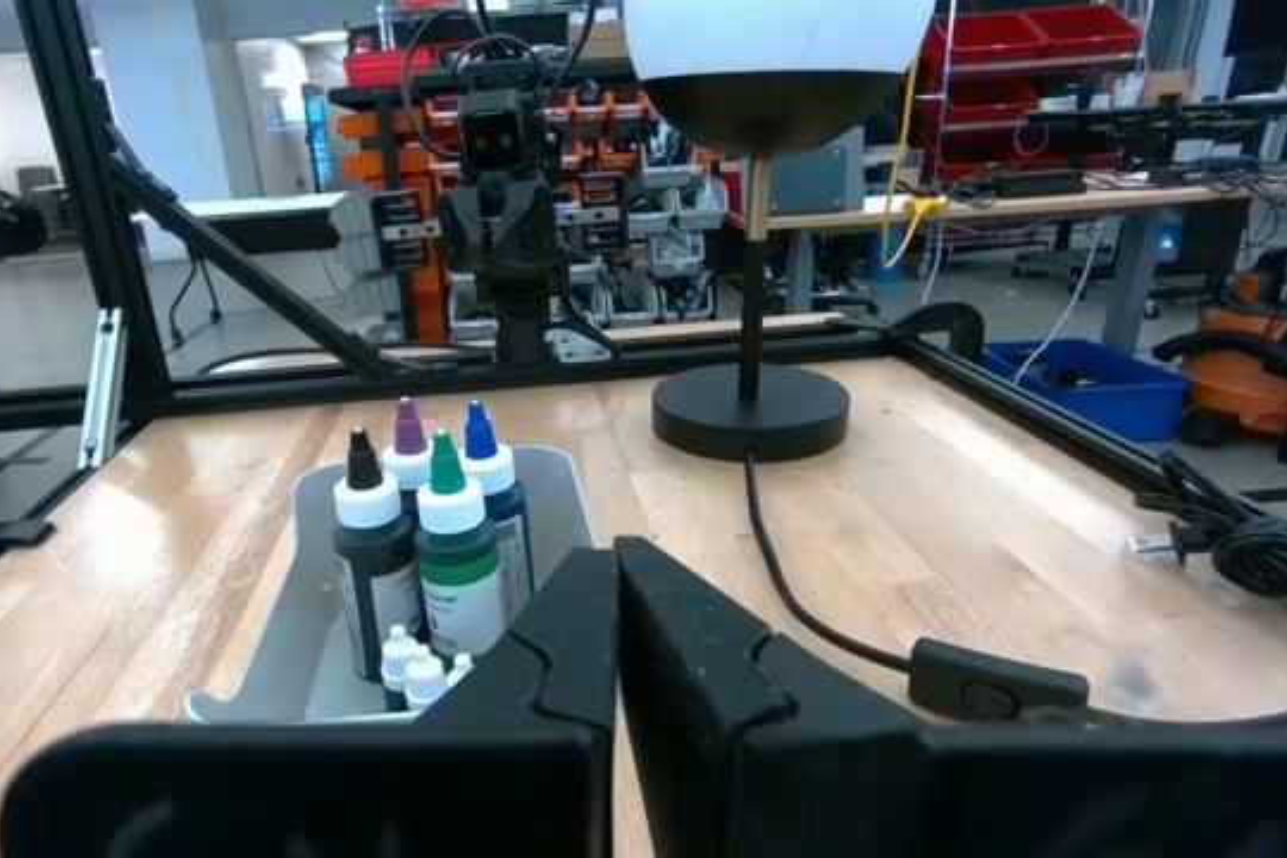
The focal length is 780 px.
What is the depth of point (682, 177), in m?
2.172
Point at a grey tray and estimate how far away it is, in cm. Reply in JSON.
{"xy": [303, 687], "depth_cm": 34.1}
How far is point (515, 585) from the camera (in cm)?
35.0
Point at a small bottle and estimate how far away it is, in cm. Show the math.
Location: (456, 551)
Opposite edges: (449, 436), (466, 652)
Span in pixels = √((466 - 449)² + (652 - 436)²) = 217 px
Physical span ≈ 9.4 cm
Distance from the camera = focal length · physical span / span in pixels = 780 · 9.4 / 217 = 33.8 cm
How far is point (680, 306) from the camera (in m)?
2.293
